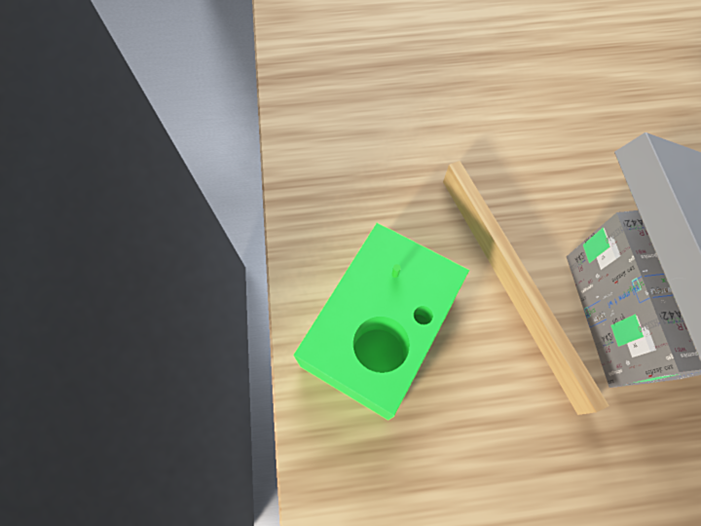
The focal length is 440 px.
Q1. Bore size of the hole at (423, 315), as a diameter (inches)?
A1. ~0.5 inches

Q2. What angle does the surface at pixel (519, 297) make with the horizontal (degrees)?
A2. ~90 deg

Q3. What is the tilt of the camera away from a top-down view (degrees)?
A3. ~22 deg

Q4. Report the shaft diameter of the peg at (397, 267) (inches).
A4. ~0.2 inches

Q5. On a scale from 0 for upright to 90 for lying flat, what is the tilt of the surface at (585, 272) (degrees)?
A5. ~0 deg

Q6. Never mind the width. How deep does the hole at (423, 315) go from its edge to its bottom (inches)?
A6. ~0.8 inches

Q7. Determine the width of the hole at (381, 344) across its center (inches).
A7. ~1.3 inches

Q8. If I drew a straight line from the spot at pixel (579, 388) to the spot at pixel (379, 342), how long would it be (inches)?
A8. ~5.0 inches

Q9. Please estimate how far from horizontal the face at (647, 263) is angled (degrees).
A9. ~0 deg

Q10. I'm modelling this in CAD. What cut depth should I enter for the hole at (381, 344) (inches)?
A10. ~1.3 inches

